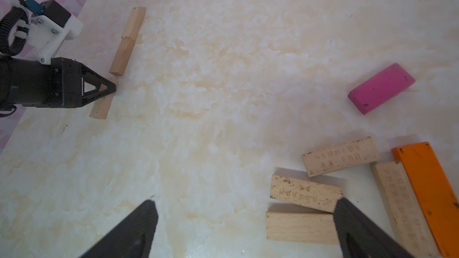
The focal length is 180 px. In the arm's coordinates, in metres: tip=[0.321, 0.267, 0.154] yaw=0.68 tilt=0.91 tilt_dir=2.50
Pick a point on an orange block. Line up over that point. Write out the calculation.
Orange block: at (453, 233)
Going straight down, the gripper lands at: (276, 200)
Error right in the image ≈ 0.150 m
Error up in the image ≈ -0.022 m
Image right, in the arm's axes = (cos(yaw), sin(yaw)) = (cos(0.68), sin(0.68)) = (0.778, 0.629)
Image up, in the arm's axes = (-sin(yaw), cos(yaw)) = (-0.629, 0.778)
Move = error right × image right + error up × image up = 0.150 × (0.778, 0.629) + (-0.022) × (-0.629, 0.778) = (0.131, 0.077) m
Goal = tip + move = (0.321, 0.267) + (0.131, 0.077) = (0.452, 0.344) m
Distance to move = √(0.131² + 0.077²) = 0.152 m
Already lined up (within 0.02 m)? 0.152 ≥ 0.02, so no
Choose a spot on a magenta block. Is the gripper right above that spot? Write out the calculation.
Magenta block: at (393, 80)
Going straight down, the gripper lands at: (276, 200)
Error right in the image ≈ 0.141 m
Error up in the image ≈ 0.117 m
Image right, in the arm's axes = (cos(yaw), sin(yaw)) = (cos(0.68), sin(0.68)) = (0.778, 0.629)
Image up, in the arm's axes = (-sin(yaw), cos(yaw)) = (-0.629, 0.778)
Move = error right × image right + error up × image up = 0.141 × (0.778, 0.629) + 0.117 × (-0.629, 0.778) = (0.036, 0.180) m
Goal = tip + move = (0.321, 0.267) + (0.036, 0.180) = (0.357, 0.447) m
Distance to move = √(0.036² + 0.180²) = 0.184 m
Lined up (within 0.02 m)? 0.184 ≥ 0.02, so no
